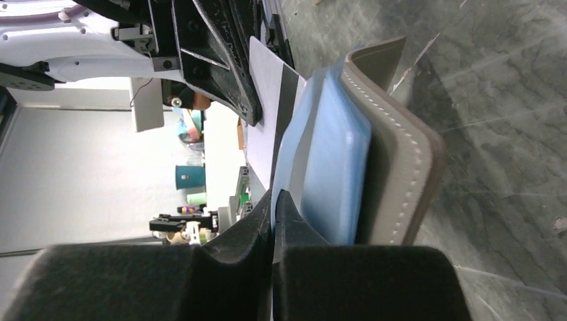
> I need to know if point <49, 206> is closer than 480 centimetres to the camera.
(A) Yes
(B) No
(A)
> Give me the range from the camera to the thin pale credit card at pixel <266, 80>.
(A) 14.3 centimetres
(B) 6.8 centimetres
(A)
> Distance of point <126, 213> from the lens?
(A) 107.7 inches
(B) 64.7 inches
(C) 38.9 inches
(A)
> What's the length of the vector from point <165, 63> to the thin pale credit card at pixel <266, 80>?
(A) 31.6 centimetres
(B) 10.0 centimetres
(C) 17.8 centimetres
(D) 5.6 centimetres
(B)
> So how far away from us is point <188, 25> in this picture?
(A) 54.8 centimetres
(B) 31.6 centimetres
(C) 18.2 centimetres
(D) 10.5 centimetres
(C)
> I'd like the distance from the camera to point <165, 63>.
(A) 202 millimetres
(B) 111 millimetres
(A)
